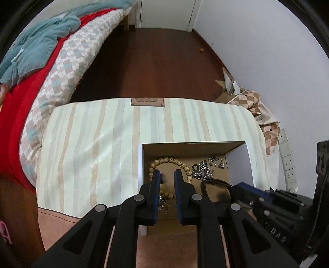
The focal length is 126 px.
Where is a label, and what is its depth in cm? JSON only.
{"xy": [147, 101], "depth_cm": 26.5}
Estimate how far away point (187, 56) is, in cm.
112.5
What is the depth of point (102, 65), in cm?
90.5
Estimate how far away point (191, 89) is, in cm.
92.4
